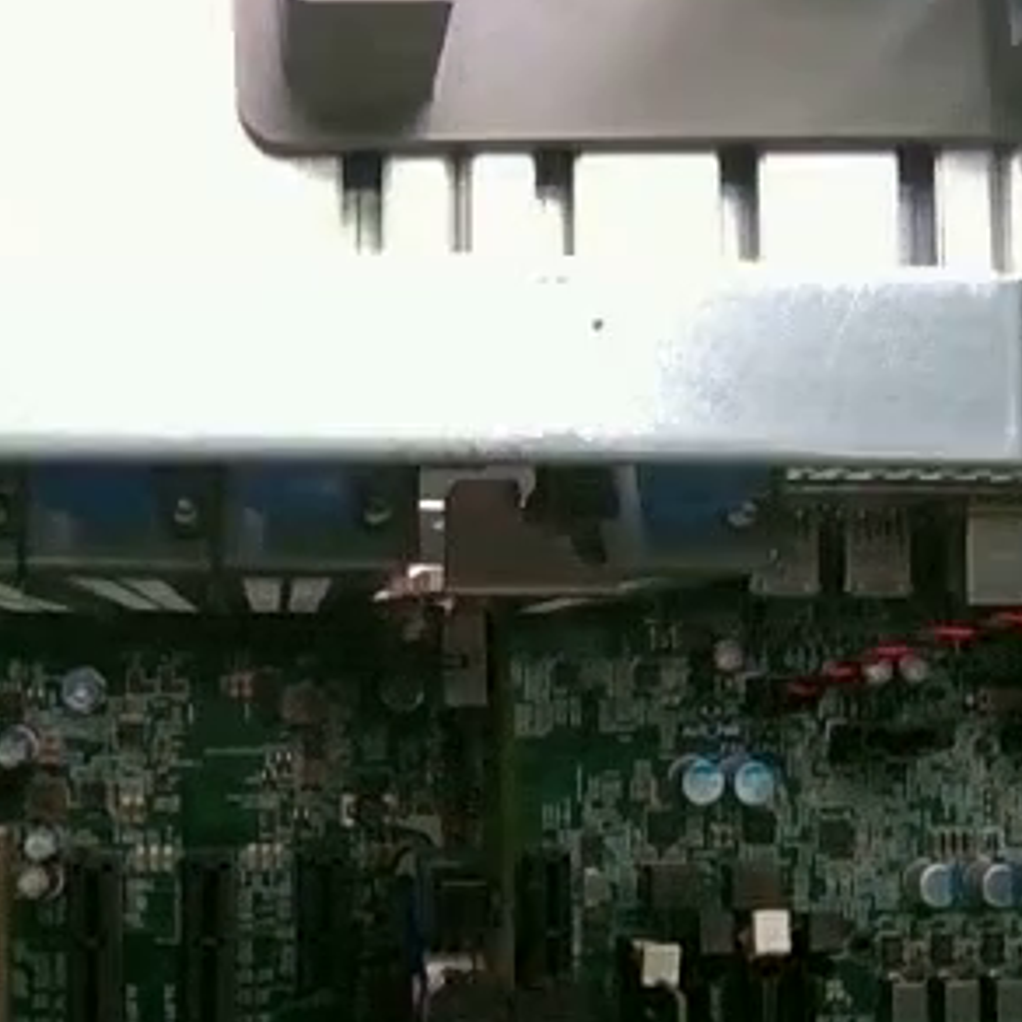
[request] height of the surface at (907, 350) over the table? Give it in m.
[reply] ~0.173 m
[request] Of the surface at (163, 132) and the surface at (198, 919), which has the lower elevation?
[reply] The surface at (163, 132)
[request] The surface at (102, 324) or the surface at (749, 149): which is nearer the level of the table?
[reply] The surface at (749, 149)
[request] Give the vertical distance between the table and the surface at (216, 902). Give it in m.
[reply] ~0.025 m
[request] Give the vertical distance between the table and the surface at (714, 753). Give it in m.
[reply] ~0.023 m
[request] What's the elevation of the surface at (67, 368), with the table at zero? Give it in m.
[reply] ~0.173 m
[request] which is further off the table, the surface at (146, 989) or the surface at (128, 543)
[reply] The surface at (128, 543)
